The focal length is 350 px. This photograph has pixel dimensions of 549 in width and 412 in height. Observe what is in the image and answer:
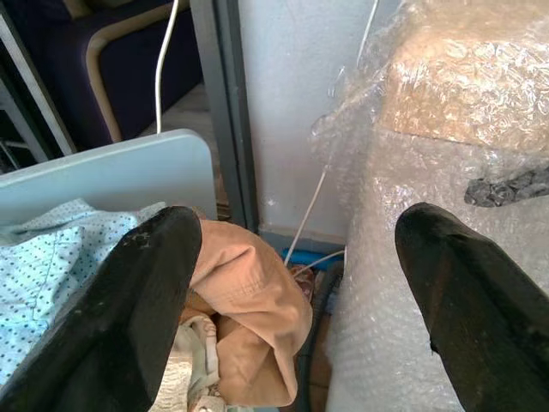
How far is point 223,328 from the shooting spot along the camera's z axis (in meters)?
0.285

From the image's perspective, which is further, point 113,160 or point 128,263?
point 113,160

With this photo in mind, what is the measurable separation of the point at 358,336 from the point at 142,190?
0.327 meters

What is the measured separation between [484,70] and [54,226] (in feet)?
1.362

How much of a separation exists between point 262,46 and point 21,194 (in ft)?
1.774

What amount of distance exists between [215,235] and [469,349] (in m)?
0.247

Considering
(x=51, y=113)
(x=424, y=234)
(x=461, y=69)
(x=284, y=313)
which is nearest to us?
(x=424, y=234)

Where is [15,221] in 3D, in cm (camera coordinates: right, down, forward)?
(-30.6, 2.0, 39.9)

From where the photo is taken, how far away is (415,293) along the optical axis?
94 millimetres

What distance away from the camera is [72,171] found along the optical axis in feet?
1.366

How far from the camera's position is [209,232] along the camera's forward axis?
30.0 cm

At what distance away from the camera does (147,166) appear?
0.456 meters

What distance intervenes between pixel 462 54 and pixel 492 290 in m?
0.140

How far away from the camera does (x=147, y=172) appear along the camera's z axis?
458 millimetres

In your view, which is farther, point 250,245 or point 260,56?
point 260,56

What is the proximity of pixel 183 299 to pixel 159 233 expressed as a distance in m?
0.022

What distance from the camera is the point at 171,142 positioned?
17.95 inches

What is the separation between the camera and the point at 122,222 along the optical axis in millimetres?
288

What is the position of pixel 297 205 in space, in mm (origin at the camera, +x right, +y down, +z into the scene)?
(50, 2, 969)

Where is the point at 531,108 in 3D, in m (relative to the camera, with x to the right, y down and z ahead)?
(0.113, -0.043, 0.155)

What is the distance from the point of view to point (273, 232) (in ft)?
3.387

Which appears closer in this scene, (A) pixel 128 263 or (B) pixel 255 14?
(A) pixel 128 263

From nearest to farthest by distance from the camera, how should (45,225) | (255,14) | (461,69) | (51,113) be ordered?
(461,69), (45,225), (255,14), (51,113)
